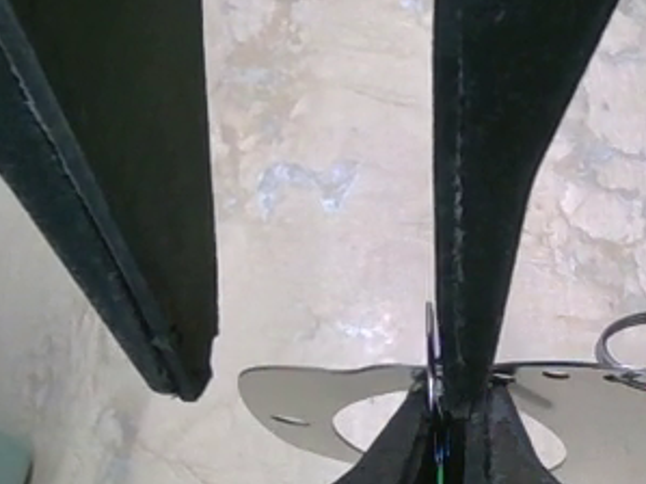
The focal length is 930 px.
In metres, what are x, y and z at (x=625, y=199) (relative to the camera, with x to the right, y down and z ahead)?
(0.135, -0.019, 0.400)

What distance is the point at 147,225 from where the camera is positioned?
0.330 ft

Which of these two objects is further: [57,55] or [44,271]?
[44,271]

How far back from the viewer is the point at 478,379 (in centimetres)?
11.3

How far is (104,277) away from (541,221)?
33.8 cm

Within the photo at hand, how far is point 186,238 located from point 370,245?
34.1 cm

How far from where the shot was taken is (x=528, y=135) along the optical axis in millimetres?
77

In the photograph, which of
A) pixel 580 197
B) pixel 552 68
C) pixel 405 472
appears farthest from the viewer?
pixel 580 197

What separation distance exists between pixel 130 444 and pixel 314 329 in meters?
0.10

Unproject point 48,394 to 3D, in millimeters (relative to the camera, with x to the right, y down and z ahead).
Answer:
(-132, 76, 497)

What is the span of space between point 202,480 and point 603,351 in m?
0.19

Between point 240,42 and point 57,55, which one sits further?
point 240,42

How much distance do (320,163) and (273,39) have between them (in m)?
0.10

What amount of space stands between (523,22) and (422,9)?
0.45m

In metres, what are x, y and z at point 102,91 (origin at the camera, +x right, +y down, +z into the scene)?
(-0.019, -0.014, 0.090)

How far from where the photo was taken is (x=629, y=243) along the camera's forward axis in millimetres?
390

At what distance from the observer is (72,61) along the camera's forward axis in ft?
0.28

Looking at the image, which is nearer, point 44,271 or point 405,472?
point 405,472

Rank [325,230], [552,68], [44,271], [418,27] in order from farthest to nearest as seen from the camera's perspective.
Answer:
[44,271] → [418,27] → [325,230] → [552,68]

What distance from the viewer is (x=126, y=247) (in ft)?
0.31

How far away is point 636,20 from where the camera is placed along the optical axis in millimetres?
439

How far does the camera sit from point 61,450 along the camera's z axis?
1.565 ft

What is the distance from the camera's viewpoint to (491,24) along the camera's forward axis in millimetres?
69
